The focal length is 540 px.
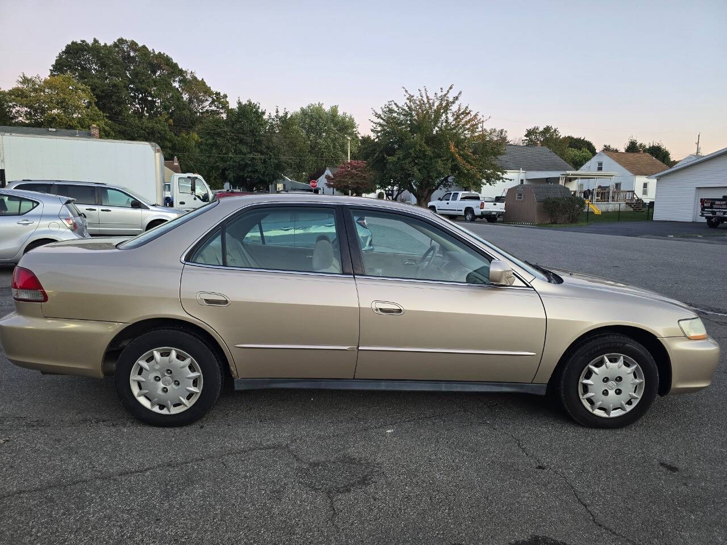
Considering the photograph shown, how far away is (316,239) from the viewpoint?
3.74m

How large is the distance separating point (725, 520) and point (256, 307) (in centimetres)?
279

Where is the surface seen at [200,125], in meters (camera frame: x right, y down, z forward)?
(-23.33, -21.06, 77.00)

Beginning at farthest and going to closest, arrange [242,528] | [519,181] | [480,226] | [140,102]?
[140,102] → [519,181] → [480,226] → [242,528]

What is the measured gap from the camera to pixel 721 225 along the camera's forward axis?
1240 inches

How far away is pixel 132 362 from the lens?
3441 millimetres

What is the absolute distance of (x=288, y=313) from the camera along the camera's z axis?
3453 mm

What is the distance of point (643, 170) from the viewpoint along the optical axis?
55.2 meters

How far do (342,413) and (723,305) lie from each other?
6723mm

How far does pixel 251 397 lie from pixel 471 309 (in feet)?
6.05

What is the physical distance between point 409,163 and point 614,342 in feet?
112

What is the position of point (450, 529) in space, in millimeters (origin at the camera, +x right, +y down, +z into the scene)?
(415, 1226, 2564)

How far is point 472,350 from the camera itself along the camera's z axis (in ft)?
11.7

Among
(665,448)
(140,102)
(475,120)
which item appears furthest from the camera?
(140,102)

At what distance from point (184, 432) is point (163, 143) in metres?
71.3

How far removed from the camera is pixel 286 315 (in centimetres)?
346

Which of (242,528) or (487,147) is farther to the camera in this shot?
(487,147)

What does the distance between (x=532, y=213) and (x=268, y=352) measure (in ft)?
109

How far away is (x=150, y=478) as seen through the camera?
116 inches

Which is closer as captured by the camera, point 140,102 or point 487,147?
point 487,147

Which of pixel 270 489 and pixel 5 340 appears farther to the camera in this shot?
pixel 5 340

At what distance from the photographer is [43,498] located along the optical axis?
2.72 m

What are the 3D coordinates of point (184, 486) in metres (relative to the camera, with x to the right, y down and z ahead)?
(-0.96, 1.14, 2.88)
